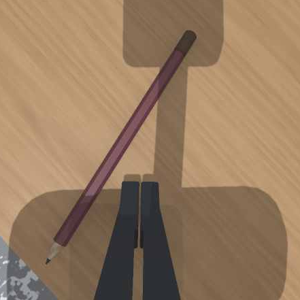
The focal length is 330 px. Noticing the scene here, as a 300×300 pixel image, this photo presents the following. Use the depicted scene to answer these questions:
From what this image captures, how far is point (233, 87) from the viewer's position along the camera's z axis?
0.624ft

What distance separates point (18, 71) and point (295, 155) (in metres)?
0.159

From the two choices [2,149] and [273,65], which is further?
[273,65]

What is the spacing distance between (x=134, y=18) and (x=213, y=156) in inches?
3.49

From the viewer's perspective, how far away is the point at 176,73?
187 millimetres

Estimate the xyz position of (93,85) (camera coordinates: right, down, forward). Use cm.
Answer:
(-3.1, -3.5, 18.0)

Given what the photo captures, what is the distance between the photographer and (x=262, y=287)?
0.594 feet

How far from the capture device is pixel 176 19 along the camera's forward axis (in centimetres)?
19.0

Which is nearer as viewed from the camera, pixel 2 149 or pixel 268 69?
pixel 2 149

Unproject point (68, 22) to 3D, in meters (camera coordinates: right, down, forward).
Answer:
(-0.045, -0.070, 0.182)

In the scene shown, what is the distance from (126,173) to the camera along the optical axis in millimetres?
178

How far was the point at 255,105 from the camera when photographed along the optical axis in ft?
0.626

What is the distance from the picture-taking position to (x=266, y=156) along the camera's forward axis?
0.619 ft

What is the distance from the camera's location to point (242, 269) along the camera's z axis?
181 millimetres

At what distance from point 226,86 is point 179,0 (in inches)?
2.22

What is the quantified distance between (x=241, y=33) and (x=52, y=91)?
0.112 m
